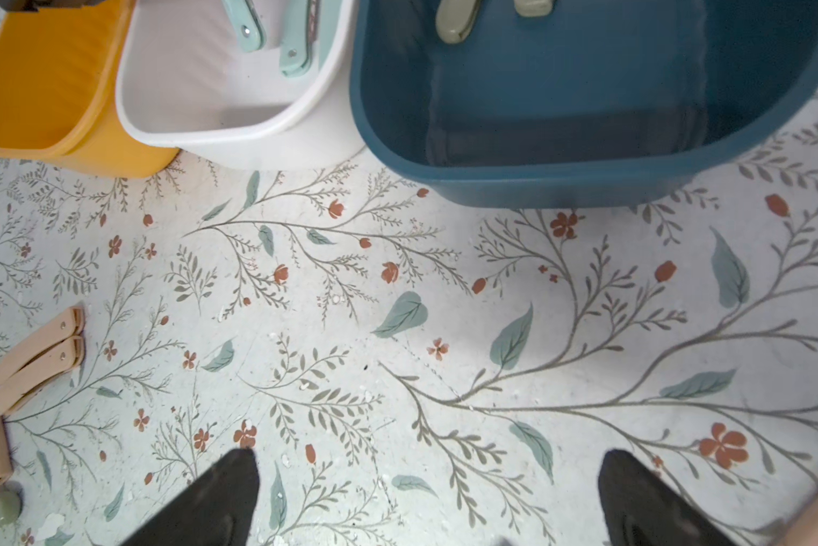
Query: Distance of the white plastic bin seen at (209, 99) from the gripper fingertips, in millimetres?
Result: That's about 288 millimetres.
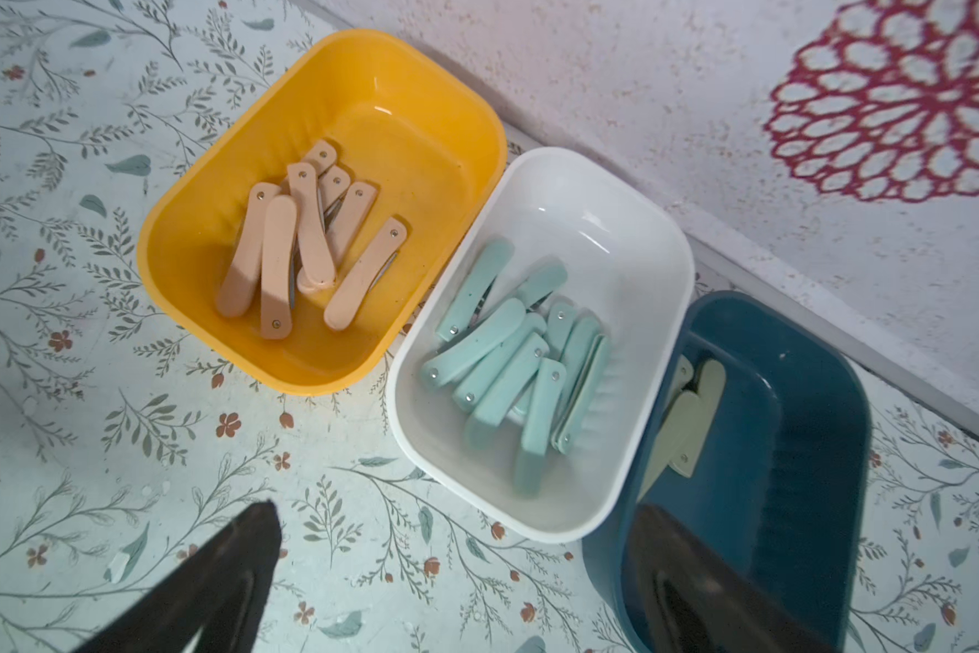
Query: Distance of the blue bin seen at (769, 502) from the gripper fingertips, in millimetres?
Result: That's about 356 millimetres.
